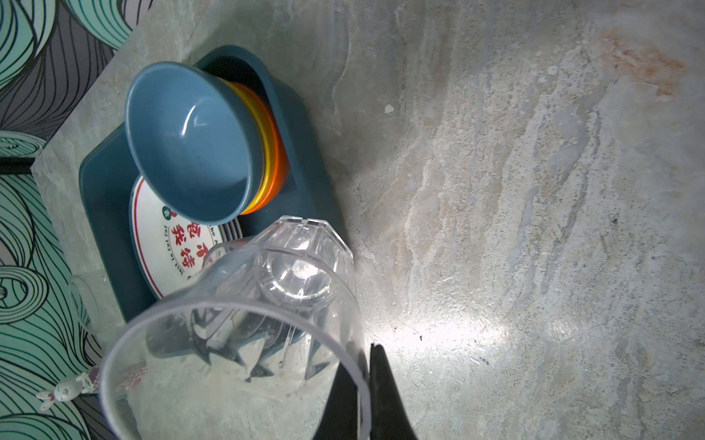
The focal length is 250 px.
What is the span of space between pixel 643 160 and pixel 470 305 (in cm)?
15.8

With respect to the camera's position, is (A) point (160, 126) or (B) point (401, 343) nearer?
(A) point (160, 126)

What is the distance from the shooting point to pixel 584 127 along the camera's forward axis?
17.7 centimetres

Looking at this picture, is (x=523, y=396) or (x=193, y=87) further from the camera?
(x=523, y=396)

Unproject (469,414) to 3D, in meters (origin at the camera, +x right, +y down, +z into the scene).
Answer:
(0.106, 0.186, 0.248)

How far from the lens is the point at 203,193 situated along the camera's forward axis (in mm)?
233

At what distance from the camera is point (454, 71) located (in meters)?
0.202

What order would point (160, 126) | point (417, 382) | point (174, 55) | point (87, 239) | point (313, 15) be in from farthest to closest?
point (87, 239)
point (174, 55)
point (417, 382)
point (313, 15)
point (160, 126)

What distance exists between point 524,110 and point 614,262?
12.5 cm

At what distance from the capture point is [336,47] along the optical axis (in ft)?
0.776

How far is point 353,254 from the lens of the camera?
267 millimetres

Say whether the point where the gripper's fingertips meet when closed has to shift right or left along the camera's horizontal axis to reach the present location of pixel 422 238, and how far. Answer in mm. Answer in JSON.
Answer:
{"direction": "right", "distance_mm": 58}

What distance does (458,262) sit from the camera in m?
0.227

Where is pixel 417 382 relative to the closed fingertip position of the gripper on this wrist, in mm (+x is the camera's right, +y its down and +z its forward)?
(59, 116, 170)

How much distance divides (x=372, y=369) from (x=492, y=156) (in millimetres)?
185

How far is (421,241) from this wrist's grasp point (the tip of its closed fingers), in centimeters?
15.6

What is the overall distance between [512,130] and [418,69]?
9.0cm

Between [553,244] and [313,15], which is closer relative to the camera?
[553,244]

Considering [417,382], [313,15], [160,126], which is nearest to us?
[160,126]

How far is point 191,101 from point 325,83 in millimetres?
118

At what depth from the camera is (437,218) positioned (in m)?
0.227

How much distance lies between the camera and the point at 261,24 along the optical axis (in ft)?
0.865

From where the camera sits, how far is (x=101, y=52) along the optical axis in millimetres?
389

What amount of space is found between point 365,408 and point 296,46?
28.9 cm

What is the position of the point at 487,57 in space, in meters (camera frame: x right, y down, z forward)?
(0.097, -0.115, 0.192)

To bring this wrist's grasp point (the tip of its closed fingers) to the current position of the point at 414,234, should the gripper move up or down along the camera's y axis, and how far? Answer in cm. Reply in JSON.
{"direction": "up", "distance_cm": 3.4}

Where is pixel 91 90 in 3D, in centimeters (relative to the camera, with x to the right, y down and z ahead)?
(-44.8, -19.5, 40.8)
